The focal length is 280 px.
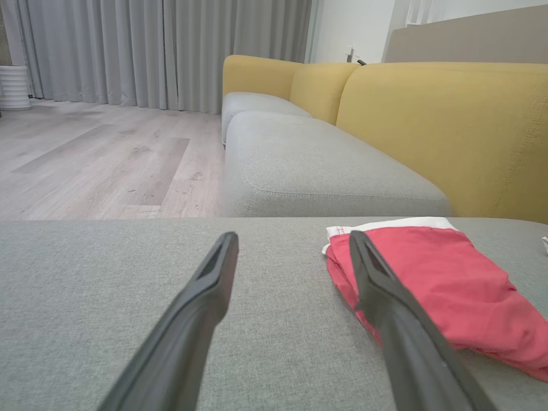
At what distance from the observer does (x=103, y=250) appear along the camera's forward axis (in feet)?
0.947

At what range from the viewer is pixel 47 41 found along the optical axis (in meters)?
2.895

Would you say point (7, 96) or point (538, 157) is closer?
point (538, 157)

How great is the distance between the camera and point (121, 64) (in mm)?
3091

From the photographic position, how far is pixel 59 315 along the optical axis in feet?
0.674

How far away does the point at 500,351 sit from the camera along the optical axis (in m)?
0.170

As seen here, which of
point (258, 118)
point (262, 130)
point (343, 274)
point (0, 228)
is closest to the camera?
point (343, 274)

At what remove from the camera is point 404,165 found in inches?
34.14

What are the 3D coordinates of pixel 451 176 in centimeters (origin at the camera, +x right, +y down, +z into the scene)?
(49.6, -8.3, 74.9)

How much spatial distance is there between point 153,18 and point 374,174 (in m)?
3.300

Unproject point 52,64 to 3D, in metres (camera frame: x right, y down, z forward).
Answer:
(-2.284, -1.462, 2.977)

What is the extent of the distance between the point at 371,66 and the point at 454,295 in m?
1.418

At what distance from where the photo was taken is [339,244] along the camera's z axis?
0.277 meters

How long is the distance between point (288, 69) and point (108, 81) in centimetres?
200.6

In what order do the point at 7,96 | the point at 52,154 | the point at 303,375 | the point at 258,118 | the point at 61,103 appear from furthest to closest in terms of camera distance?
1. the point at 61,103
2. the point at 7,96
3. the point at 52,154
4. the point at 258,118
5. the point at 303,375

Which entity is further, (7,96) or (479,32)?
(7,96)

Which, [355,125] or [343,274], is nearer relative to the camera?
[343,274]

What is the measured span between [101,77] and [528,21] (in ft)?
11.806

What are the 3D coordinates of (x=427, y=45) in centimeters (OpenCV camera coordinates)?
(74.9, -78.6, 132.8)

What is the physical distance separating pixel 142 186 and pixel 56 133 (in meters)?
1.156

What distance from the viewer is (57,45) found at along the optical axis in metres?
2.924

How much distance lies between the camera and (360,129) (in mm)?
1300

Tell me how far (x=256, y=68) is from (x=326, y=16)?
0.861 metres
